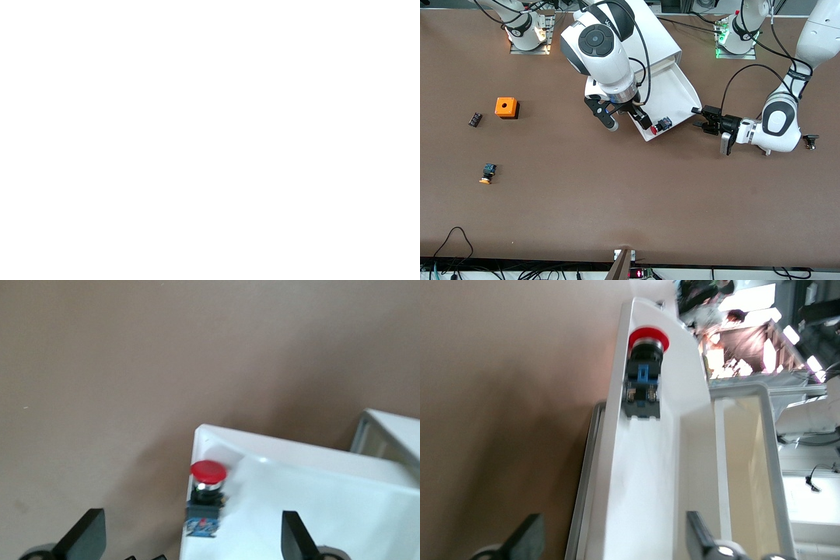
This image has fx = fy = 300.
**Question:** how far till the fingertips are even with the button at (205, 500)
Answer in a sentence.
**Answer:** The forward offset of the button at (205, 500) from the gripper's fingertips along the tool axis is 14.8 centimetres.

